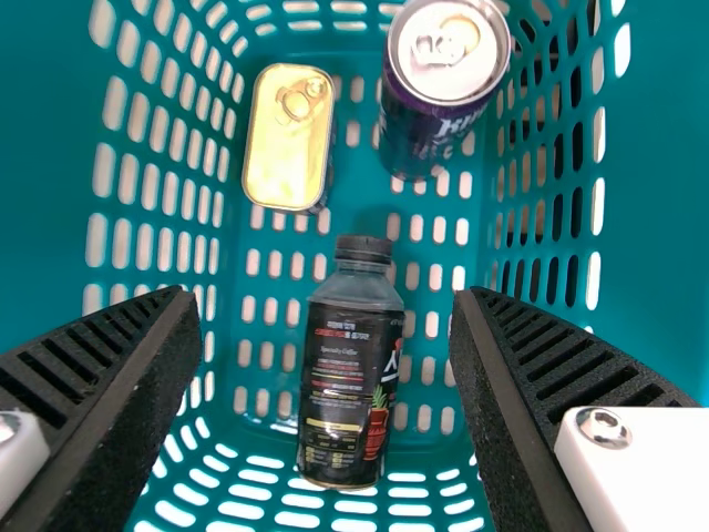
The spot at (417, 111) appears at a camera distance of 8 in.
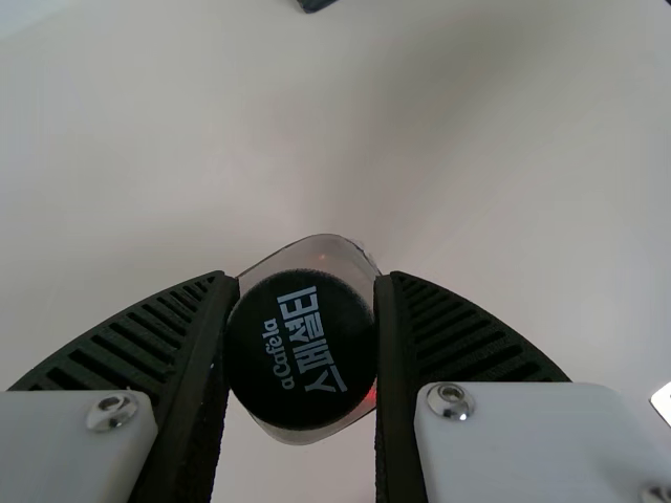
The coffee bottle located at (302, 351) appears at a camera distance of 4 in.
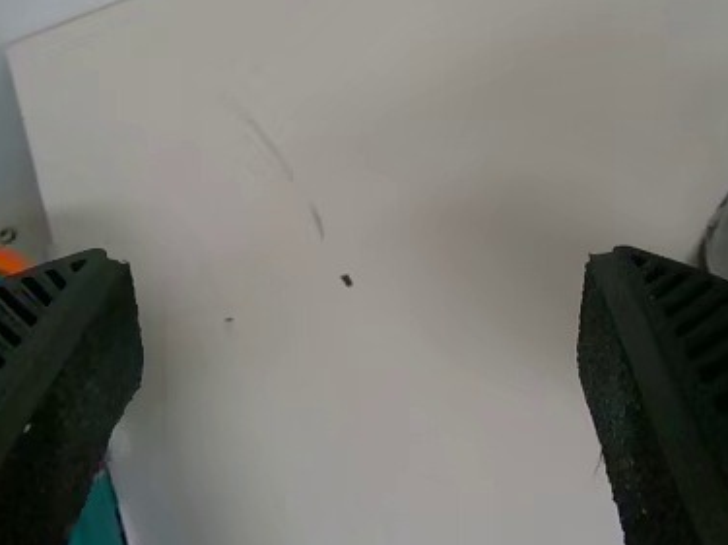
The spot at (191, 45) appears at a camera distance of 17 in.
